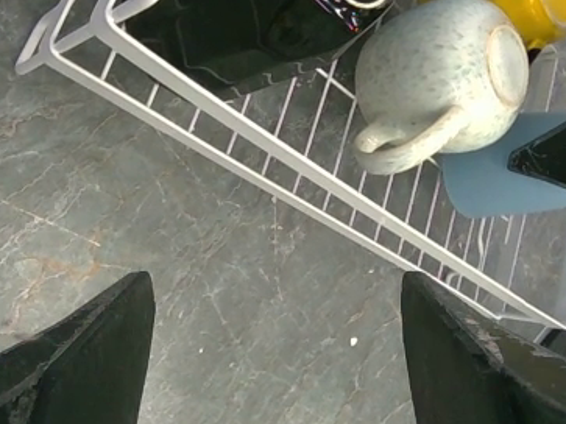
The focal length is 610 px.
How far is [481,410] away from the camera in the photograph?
8.9 centimetres

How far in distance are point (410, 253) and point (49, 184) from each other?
0.300 m

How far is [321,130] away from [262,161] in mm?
61

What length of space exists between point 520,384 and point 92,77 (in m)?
0.243

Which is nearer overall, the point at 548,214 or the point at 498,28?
the point at 498,28

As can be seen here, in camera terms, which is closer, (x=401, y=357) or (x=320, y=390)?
(x=320, y=390)

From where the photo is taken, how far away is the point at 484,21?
34.6 centimetres

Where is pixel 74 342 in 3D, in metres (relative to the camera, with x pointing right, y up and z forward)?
(-0.034, -0.021, 0.098)

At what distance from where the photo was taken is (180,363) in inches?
14.24

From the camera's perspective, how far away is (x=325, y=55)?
25.0 cm

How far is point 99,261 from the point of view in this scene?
329mm

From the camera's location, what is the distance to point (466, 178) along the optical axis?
447 millimetres

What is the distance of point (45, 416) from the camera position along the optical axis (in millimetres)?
80

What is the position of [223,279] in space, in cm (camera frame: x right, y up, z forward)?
(-3.7, -4.2, 38.3)

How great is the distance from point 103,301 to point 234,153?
27.4cm

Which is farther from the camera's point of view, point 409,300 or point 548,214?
point 548,214

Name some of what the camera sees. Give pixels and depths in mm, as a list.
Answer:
- rack (244, 134): 271 mm

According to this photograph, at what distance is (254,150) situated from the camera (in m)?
0.400
